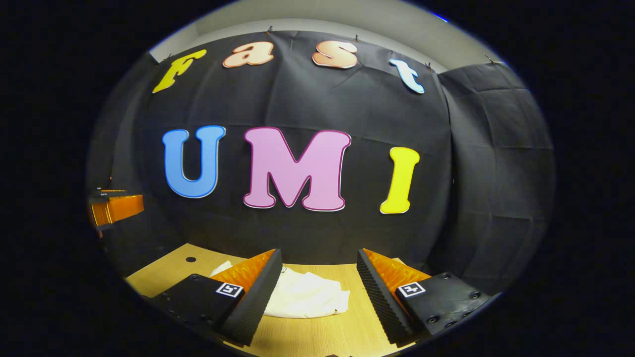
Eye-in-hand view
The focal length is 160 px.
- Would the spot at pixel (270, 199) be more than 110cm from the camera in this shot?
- no
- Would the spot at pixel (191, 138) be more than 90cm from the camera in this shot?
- no
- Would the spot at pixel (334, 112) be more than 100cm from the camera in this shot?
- no
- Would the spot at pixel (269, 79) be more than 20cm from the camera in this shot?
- yes
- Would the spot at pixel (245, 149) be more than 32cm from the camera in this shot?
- yes
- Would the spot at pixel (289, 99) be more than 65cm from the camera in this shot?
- no
